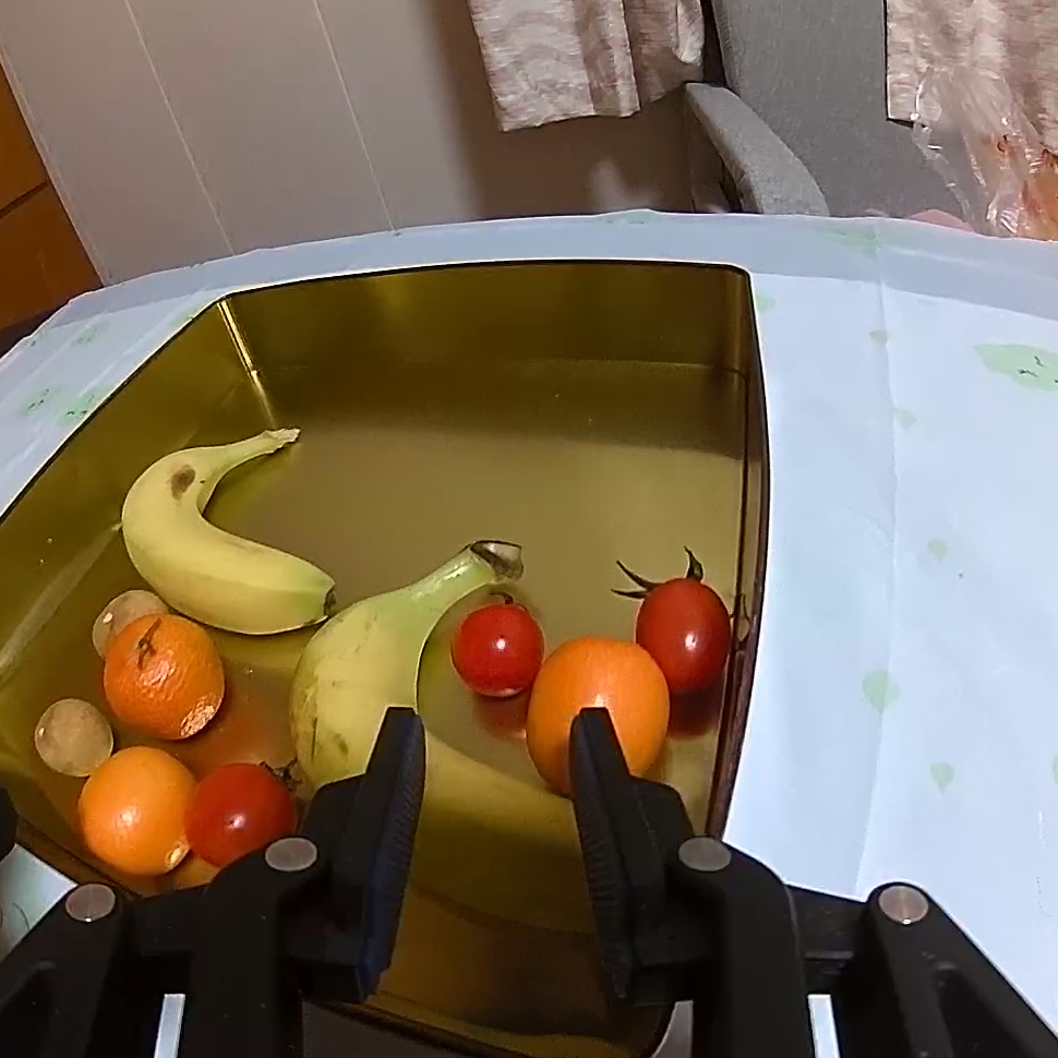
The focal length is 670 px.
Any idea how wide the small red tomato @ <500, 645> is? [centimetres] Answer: 2.6 centimetres
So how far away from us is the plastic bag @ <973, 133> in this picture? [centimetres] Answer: 45.8 centimetres
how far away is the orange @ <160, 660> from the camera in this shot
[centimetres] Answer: 18.0 centimetres
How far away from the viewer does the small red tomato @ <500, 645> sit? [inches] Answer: 7.1 inches
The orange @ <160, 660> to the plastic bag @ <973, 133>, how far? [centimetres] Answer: 80.4 centimetres
